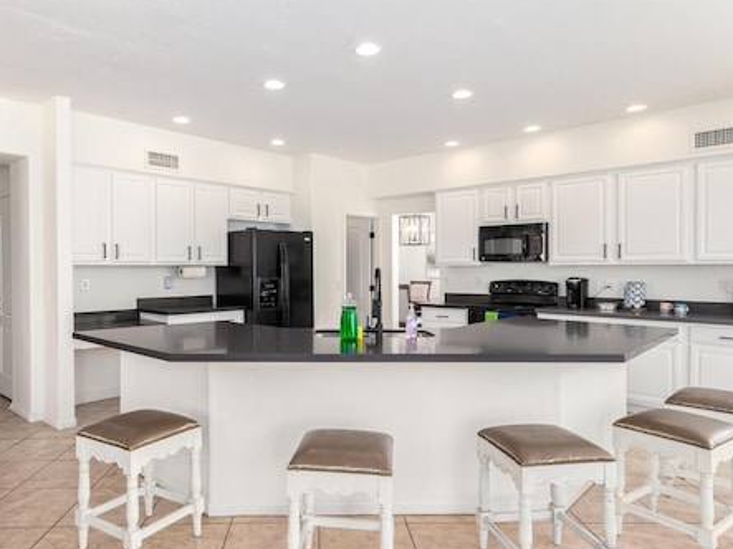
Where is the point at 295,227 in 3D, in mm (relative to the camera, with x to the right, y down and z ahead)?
(-864, -561, 6294)

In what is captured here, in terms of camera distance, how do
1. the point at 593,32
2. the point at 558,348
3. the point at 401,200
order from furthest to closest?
the point at 401,200 > the point at 593,32 > the point at 558,348

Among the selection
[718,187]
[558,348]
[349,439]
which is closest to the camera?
[349,439]

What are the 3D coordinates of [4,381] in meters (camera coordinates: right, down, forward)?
(-3.64, 1.07, 5.02)

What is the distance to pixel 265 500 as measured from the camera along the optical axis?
2.70 metres

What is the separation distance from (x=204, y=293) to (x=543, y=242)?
11.7ft

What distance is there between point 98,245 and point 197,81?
1.76 meters

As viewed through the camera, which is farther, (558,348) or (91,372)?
(91,372)

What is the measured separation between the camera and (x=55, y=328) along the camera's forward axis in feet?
13.0

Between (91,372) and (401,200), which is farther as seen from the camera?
(401,200)

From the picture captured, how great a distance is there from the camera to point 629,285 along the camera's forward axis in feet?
17.1

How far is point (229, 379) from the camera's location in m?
2.65

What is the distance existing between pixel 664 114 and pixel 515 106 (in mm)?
1315

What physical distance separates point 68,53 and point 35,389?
8.79ft

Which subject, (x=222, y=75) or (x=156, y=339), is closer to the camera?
(x=156, y=339)

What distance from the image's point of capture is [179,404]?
2.78 meters

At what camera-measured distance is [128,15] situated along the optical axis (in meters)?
2.67

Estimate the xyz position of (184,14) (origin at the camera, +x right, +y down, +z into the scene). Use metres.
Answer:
(-0.95, -1.35, 2.69)

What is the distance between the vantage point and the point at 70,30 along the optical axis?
2814mm

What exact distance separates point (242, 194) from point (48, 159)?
2.04 m

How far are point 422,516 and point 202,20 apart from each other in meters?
2.84

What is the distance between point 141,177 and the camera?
4.80 meters

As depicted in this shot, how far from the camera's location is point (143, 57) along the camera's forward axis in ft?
10.6
